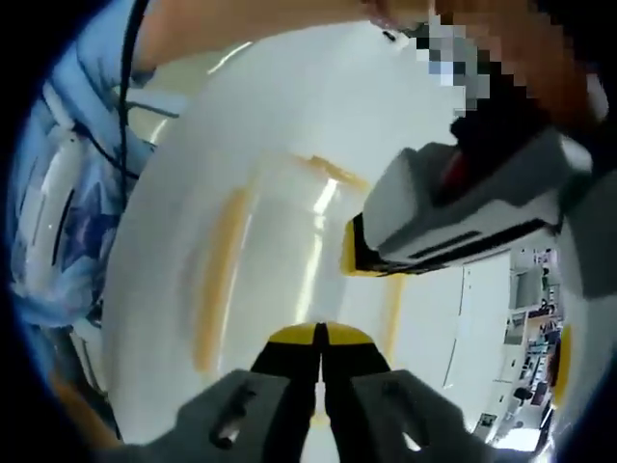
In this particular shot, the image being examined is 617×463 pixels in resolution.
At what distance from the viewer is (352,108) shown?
0.989 feet

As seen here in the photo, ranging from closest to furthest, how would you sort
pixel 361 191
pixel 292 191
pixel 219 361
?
pixel 219 361 → pixel 292 191 → pixel 361 191

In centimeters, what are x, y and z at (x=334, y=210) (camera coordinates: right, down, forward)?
(1.6, -2.8, 23.8)

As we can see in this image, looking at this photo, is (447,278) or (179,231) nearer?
(179,231)

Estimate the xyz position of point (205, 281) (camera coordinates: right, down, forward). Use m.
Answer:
(-0.105, 0.043, 0.161)

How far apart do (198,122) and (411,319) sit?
39.2cm

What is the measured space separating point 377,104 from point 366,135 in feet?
0.392

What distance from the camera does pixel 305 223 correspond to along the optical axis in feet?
0.716

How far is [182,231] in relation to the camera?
0.160m

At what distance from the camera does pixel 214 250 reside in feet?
0.561

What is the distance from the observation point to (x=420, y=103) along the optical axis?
1.527ft

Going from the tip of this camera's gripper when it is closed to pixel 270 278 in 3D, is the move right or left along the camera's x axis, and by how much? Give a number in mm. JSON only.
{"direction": "left", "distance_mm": 60}

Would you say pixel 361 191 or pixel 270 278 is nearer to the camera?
pixel 270 278

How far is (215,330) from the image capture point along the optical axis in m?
0.155

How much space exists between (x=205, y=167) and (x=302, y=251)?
0.450 ft

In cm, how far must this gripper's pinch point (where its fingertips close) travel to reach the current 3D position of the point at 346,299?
9.8

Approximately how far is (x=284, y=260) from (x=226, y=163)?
4.78 inches

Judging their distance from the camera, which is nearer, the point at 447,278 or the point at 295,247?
the point at 295,247

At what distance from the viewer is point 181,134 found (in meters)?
0.171

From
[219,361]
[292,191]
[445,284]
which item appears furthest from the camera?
[445,284]

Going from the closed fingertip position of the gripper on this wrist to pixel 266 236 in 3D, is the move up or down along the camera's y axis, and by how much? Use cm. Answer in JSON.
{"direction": "up", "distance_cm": 5.3}

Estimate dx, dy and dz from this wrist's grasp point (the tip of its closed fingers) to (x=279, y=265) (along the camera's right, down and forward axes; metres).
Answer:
(-0.052, -0.024, 0.069)

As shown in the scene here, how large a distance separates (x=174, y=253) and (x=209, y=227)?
0.044 m

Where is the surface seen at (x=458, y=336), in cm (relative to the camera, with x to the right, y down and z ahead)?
(29.8, 22.0, 32.2)

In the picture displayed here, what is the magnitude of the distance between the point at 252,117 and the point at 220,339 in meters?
0.252

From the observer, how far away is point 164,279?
0.468 ft

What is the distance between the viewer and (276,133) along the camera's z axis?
224 mm
